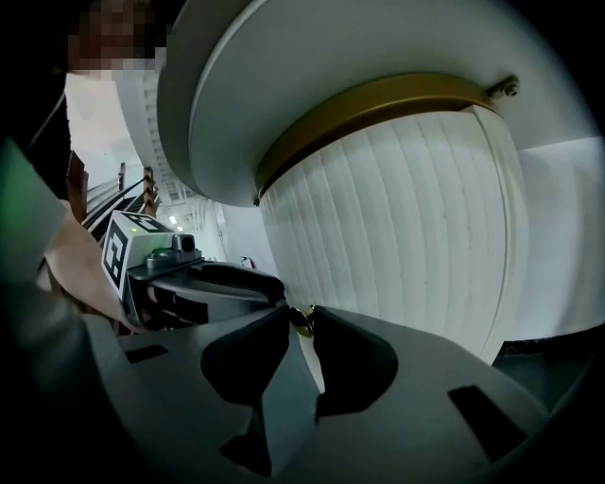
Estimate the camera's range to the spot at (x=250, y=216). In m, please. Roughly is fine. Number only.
1.5

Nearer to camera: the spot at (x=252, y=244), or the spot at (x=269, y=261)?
spot at (x=269, y=261)

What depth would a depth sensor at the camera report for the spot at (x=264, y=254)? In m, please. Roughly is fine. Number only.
1.4

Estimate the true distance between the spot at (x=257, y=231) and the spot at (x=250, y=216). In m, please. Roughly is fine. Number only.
0.2

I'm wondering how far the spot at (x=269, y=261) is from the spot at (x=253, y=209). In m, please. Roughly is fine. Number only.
0.5

